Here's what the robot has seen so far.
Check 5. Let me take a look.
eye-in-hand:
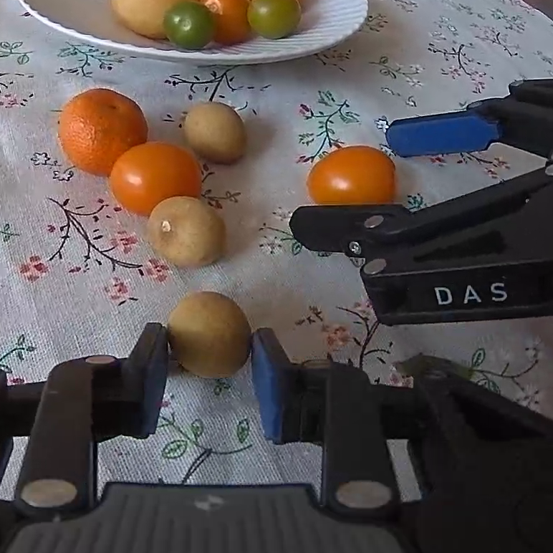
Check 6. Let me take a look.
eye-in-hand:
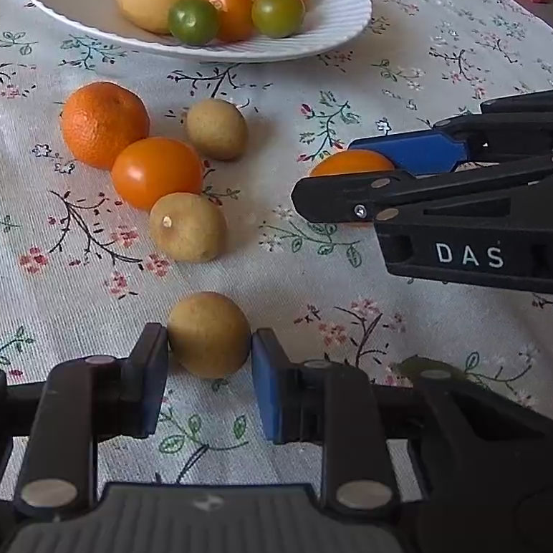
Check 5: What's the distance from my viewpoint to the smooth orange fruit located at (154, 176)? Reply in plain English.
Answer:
The smooth orange fruit located at (154, 176) lies at roughly 19.8 cm from the camera.
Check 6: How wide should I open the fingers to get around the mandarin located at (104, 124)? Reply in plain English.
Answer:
A grasp on the mandarin located at (104, 124) requires a jaw opening of about 3.6 cm.
